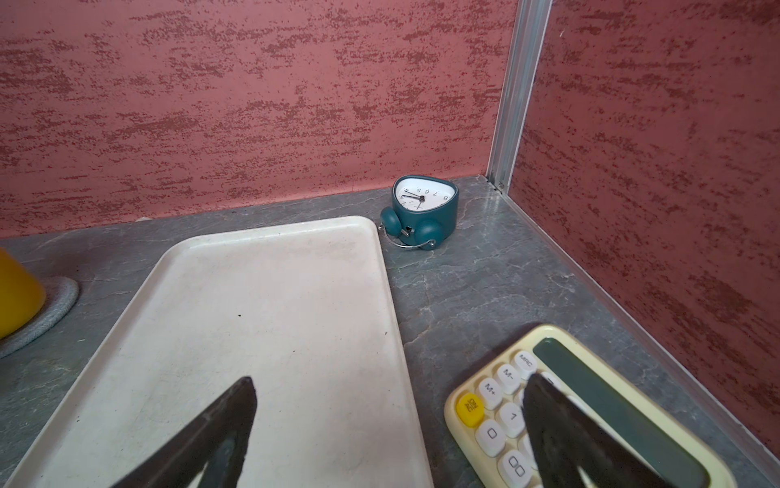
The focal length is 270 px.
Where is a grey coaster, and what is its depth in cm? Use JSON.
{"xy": [61, 287], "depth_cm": 31.9}
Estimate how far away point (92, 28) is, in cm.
32.1
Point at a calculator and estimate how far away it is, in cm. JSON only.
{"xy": [483, 412], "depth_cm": 18.5}
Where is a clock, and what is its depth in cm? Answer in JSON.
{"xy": [421, 216], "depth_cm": 32.0}
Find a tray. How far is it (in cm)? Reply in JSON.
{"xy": [269, 303], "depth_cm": 29.1}
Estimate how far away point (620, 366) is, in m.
0.227
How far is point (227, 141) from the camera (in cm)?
41.8
